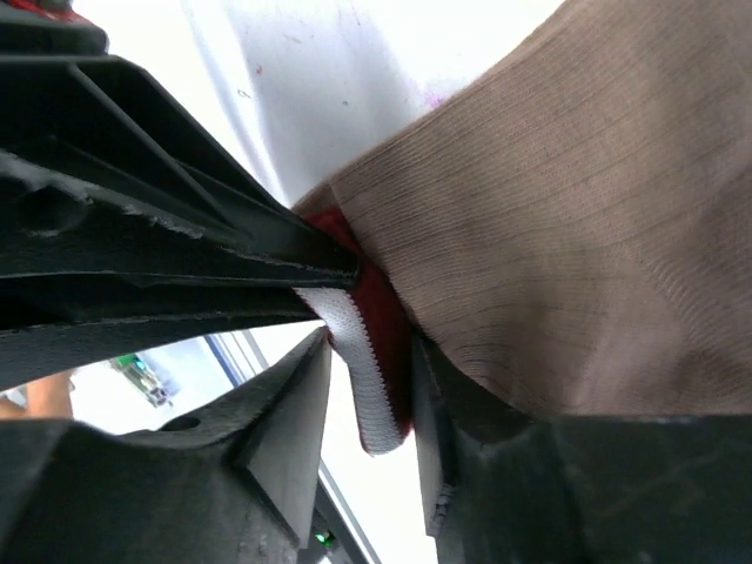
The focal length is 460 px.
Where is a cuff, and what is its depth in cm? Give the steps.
Position in the image: (374, 405)
Edges: (330, 341), (403, 310)
Apparent size = √((403 − 330)² + (341 − 310)²) = 79 px
Actual size ≈ 2.3 cm
Depth = focal length × actual size ÷ apparent size = 460 × 2.3 ÷ 79 = 13.4 cm
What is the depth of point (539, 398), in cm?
12.4
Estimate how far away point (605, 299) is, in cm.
9.8
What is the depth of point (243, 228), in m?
0.107
